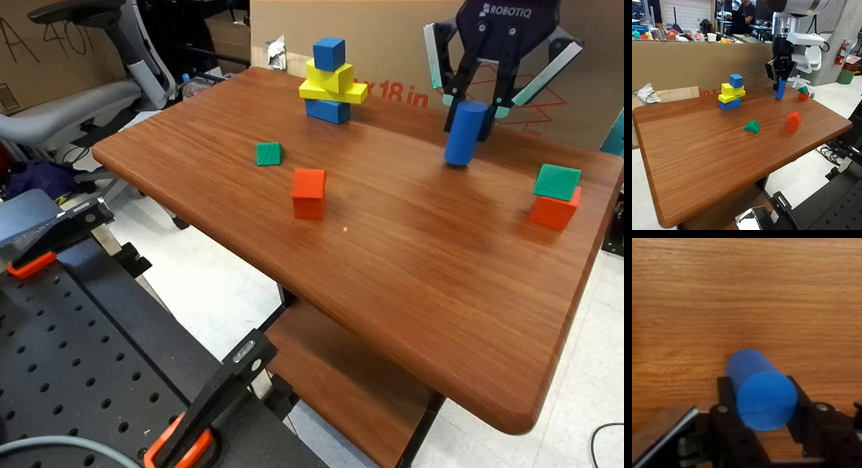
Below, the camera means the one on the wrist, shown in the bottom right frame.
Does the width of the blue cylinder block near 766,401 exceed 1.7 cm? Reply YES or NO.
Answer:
YES.
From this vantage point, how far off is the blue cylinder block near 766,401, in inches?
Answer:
Roughly 5.6 in.
